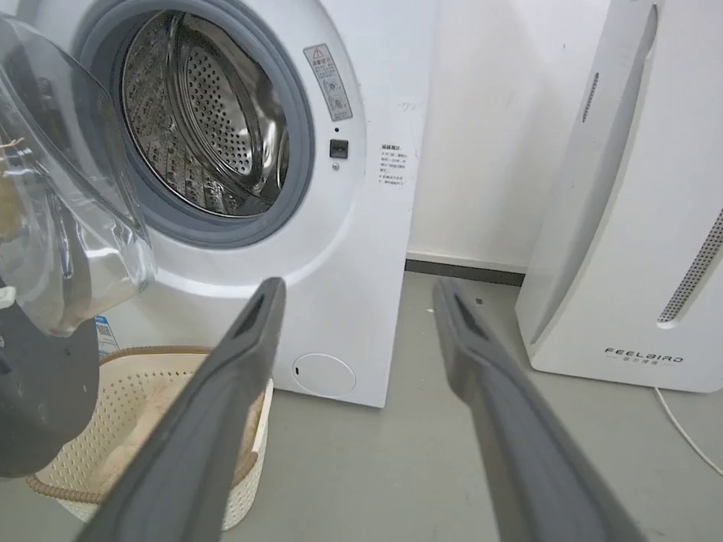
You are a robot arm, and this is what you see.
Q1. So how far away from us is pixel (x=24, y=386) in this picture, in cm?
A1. 22.0 cm

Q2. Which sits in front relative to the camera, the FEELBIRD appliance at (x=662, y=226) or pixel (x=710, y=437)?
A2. the FEELBIRD appliance at (x=662, y=226)

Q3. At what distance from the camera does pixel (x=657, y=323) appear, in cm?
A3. 66.2 cm

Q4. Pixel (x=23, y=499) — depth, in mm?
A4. 528 mm

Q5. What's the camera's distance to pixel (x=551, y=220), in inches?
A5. 29.8 in

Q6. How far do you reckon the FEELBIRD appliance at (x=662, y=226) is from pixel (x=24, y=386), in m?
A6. 0.765 m

